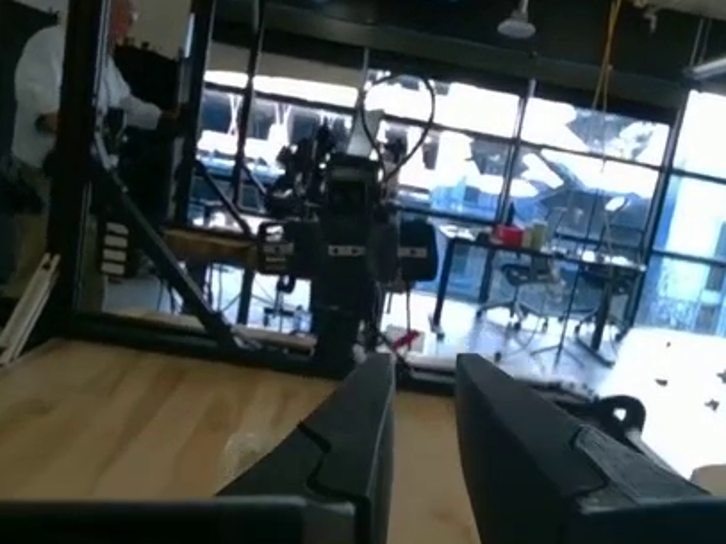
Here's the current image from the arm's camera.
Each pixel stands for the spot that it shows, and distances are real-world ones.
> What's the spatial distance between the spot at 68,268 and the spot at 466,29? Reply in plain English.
Straight-line distance, the spot at 68,268 to the spot at 466,29: 14.3 feet.
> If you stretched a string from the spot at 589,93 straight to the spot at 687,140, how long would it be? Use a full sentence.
The estimated distance from the spot at 687,140 to the spot at 589,93 is 2.9 feet.
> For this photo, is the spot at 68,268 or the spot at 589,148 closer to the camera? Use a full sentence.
Of the spot at 68,268 and the spot at 589,148, the one in front from the camera's view is the spot at 68,268.
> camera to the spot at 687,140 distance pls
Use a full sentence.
The estimated depth of the spot at 687,140 from the camera is 14.8 feet.
